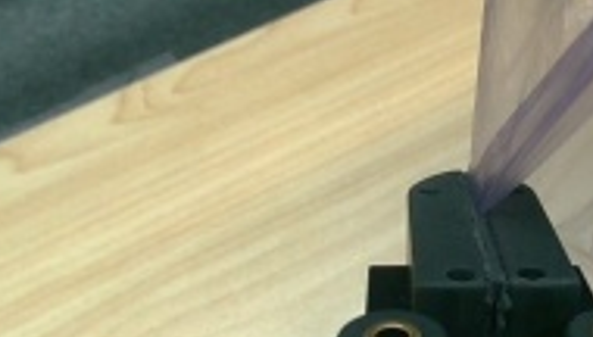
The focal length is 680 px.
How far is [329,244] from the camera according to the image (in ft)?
0.835

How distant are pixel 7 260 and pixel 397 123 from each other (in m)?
0.162

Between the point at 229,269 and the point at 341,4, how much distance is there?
0.498 feet

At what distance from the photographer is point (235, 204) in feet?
0.903

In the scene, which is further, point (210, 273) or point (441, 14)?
point (441, 14)

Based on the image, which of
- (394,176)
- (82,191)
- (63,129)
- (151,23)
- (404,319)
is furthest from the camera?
(151,23)

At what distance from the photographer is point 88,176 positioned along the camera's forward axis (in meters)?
0.300

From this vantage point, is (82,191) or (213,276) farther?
(82,191)

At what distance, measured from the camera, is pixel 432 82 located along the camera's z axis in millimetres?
297

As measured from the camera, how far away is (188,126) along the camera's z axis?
30.7 cm

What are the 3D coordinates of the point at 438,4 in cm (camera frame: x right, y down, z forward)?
(7.0, -8.0, 33.0)

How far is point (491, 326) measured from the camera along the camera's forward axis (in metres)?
0.082

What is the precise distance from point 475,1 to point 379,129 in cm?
9.5

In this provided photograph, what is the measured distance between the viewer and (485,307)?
0.082 metres

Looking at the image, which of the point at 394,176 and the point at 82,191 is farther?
the point at 82,191

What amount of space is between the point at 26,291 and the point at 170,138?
0.083 metres

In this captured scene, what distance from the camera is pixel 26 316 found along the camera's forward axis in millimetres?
262

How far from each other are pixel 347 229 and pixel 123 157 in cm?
10.5

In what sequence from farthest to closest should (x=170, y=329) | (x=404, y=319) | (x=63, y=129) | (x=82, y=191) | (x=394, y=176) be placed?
(x=63, y=129) → (x=82, y=191) → (x=394, y=176) → (x=170, y=329) → (x=404, y=319)

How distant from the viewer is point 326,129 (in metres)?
0.290

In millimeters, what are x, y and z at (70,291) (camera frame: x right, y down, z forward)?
(-82, 46, 265)

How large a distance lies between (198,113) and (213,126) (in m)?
0.011

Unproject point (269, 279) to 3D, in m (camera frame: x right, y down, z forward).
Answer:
(-0.009, 0.041, 0.250)
